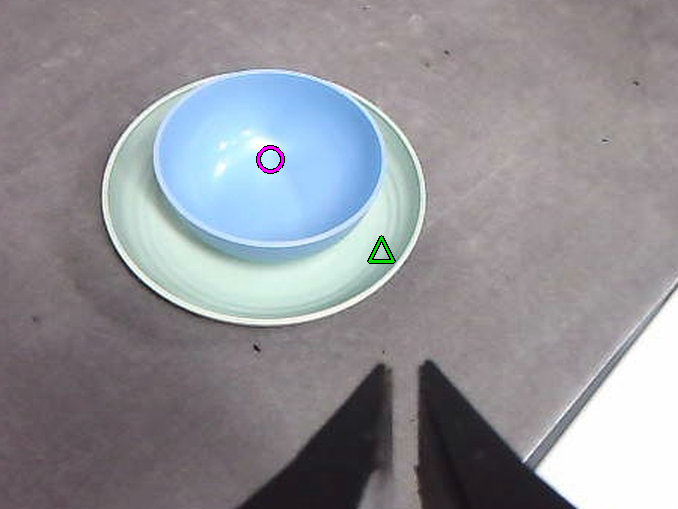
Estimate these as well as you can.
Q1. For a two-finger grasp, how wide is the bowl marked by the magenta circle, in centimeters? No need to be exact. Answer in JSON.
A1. {"result_cm": 14}

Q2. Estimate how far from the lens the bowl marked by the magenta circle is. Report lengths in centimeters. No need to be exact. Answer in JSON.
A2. {"result_cm": 47}

